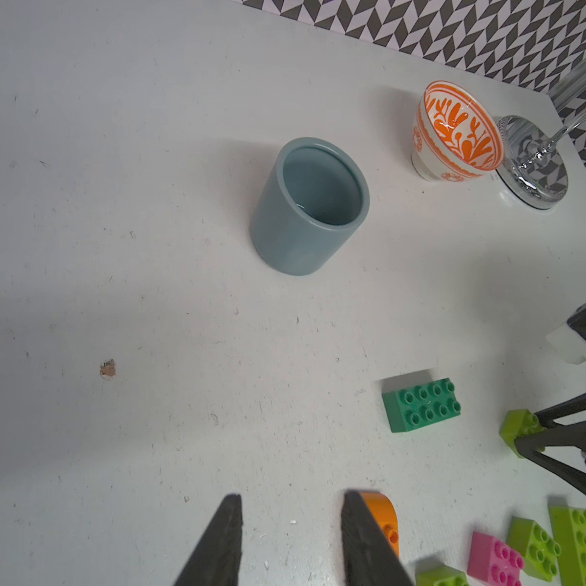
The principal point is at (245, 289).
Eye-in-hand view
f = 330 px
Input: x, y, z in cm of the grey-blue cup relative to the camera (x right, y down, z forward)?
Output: (1.9, -5.2, 24.6)
